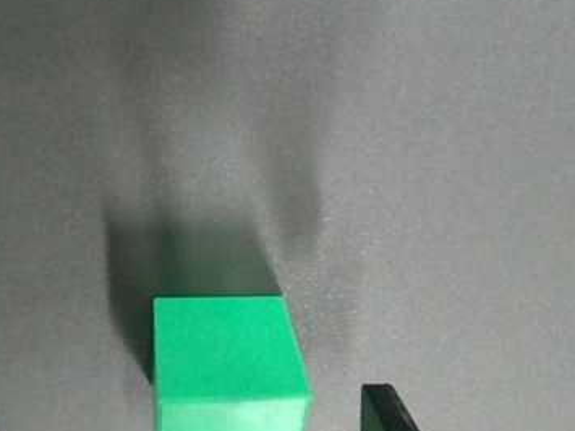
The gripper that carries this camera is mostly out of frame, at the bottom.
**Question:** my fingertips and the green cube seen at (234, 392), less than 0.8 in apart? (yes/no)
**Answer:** No

